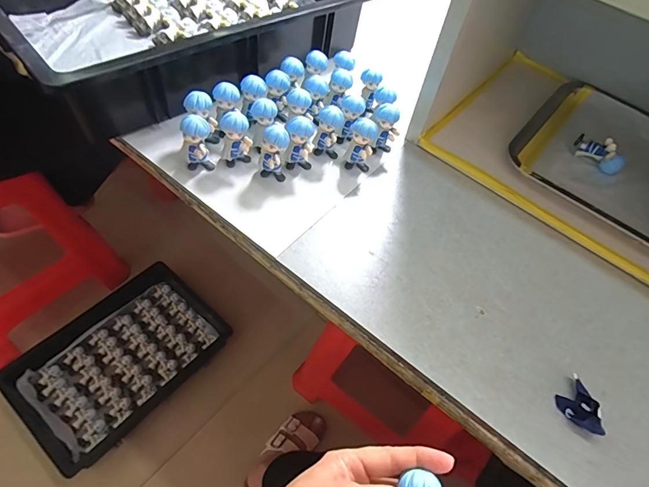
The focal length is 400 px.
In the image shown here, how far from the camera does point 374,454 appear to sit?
0.269 metres

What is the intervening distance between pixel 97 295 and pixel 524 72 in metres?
1.123

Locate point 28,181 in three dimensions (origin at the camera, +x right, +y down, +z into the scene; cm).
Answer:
(-59.3, -12.4, 82.1)

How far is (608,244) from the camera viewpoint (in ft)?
1.411

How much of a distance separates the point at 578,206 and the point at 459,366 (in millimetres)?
243

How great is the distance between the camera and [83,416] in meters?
0.957

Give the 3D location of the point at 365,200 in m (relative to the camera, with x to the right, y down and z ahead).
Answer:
(0.048, -0.050, 0.455)

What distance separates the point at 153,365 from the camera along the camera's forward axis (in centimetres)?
103.7

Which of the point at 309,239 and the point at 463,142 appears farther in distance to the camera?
the point at 463,142

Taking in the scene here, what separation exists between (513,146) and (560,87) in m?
0.171

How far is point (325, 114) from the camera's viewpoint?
17.34 inches

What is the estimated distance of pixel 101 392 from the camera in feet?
3.240

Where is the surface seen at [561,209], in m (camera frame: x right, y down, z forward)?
(0.273, -0.039, 0.446)

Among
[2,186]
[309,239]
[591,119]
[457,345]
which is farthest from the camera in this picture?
[2,186]

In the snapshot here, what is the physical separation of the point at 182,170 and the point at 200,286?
35.22 inches

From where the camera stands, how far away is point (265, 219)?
422mm

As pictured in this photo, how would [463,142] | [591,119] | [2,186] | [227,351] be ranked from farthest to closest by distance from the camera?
[227,351] → [2,186] → [591,119] → [463,142]

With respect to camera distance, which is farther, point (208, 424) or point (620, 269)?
point (208, 424)

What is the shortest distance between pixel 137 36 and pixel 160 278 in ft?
2.373

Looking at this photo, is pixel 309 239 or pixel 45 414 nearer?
pixel 309 239

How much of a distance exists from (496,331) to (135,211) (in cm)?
129.0

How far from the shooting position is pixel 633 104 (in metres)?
0.569

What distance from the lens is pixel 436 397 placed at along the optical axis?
340 mm
